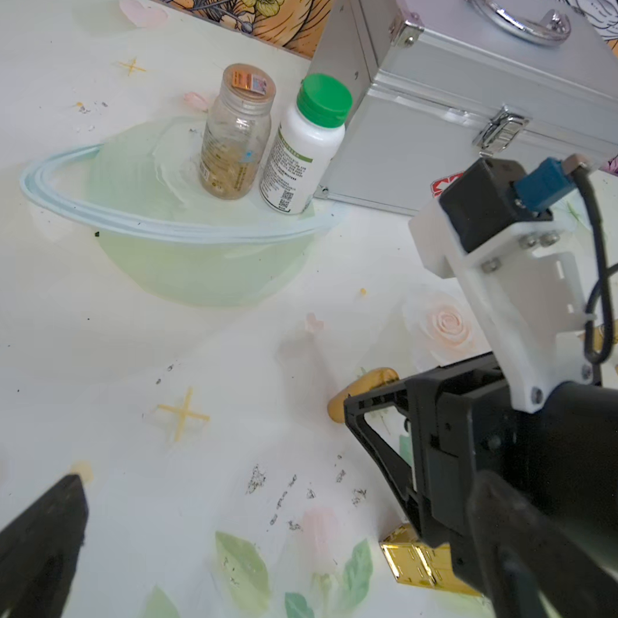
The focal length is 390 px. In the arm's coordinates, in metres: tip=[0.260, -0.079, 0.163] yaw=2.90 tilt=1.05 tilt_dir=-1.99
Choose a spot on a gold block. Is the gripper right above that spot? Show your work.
Gold block: at (417, 562)
Going straight down, the gripper lands at: (201, 519)
Gap right in the image ≈ 0.121 m
Gap up in the image ≈ -0.021 m
Image right, in the arm's axes = (cos(yaw), sin(yaw)) = (cos(2.90), sin(2.90)) = (-0.971, 0.239)
Image up, in the arm's axes = (-sin(yaw), cos(yaw)) = (-0.239, -0.971)
Move = gap right × image right + gap up × image up = 0.121 × (-0.971, 0.239) + (-0.021) × (-0.239, -0.971) = (-0.112, 0.049) m
Target = tip + move = (0.260, -0.079) + (-0.112, 0.049) = (0.148, -0.030) m
Length of the move = √((-0.112)² + 0.049²) = 0.122 m
Lined up (within 0.02 m)? 0.122 ≥ 0.02, so no
